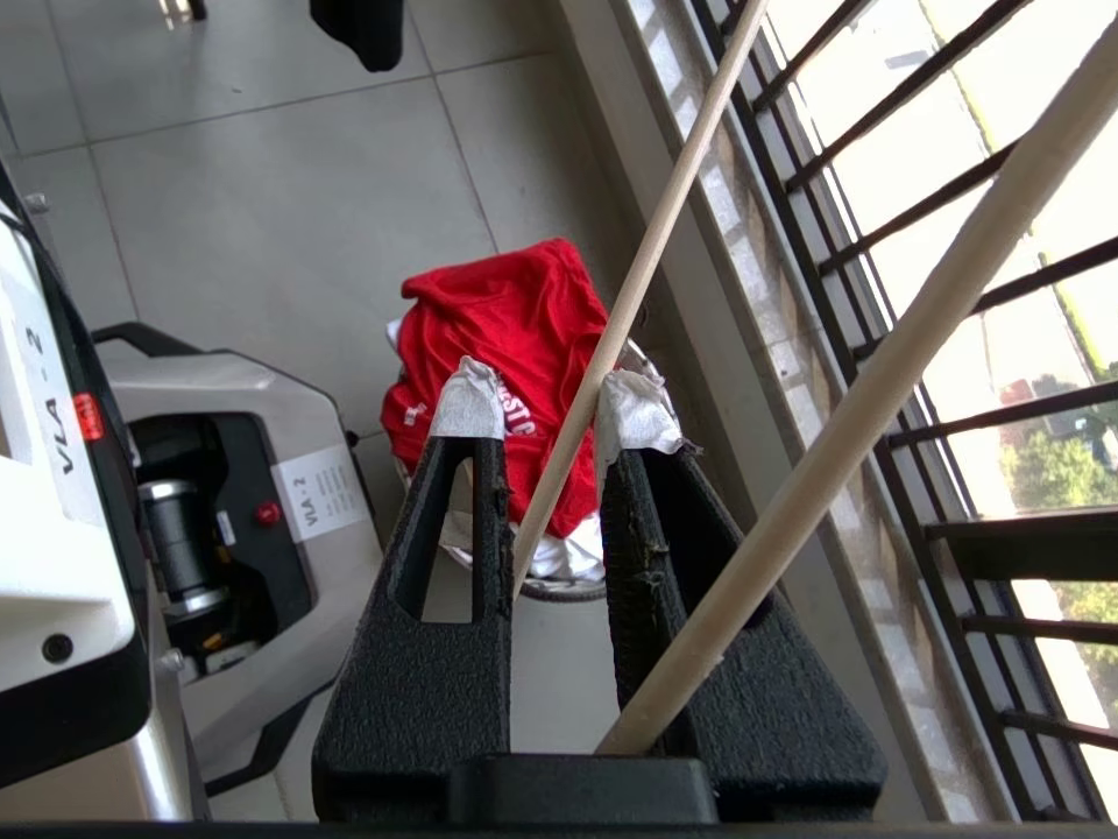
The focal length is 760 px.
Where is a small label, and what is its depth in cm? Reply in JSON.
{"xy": [324, 502], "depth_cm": 97.2}
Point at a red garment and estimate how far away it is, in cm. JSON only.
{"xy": [506, 310], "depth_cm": 93.8}
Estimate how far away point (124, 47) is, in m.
1.319
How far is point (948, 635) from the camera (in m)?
1.036
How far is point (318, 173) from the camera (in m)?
1.334
